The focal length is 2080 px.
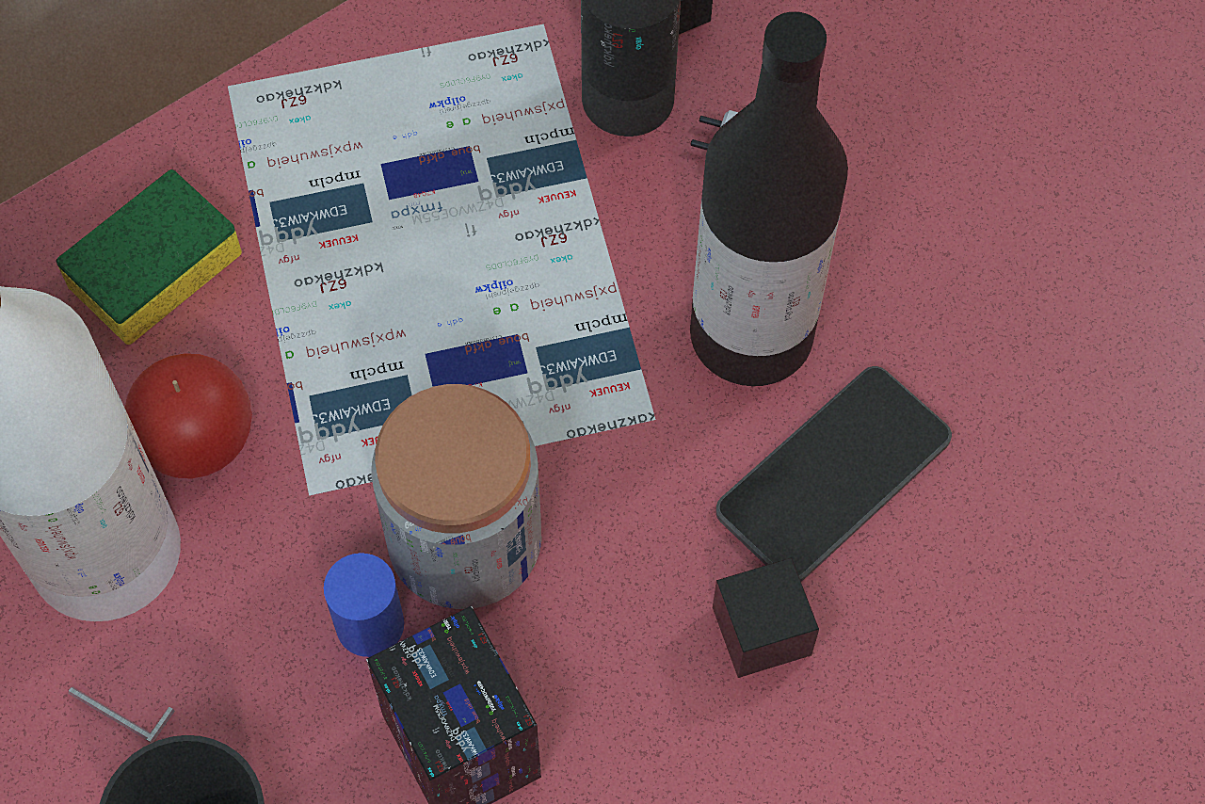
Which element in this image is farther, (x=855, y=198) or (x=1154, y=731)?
(x=855, y=198)

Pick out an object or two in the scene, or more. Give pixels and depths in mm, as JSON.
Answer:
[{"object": "box", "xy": [457, 713], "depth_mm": 1064}, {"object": "sponge", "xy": [150, 256], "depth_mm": 1255}]

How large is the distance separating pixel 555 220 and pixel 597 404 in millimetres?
131

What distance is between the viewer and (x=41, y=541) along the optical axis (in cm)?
108.1

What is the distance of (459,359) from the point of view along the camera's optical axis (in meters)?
1.26

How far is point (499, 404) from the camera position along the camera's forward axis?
1.11 metres

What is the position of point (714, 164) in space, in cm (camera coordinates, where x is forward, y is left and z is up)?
(109.6, -5.9, 12.5)

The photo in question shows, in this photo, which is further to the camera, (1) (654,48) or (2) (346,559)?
(1) (654,48)

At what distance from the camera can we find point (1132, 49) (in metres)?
1.37

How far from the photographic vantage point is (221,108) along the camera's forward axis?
4.404 feet

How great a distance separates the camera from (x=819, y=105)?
4.415 ft

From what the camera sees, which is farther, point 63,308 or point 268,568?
point 268,568

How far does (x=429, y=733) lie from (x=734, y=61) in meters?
0.52

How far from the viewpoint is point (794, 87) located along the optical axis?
101.6 cm

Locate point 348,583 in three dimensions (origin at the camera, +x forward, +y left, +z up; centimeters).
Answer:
(113.6, 13.8, -9.9)

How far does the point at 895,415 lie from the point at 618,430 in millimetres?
165

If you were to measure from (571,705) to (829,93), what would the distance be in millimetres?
444

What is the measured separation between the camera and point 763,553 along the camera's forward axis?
1200mm
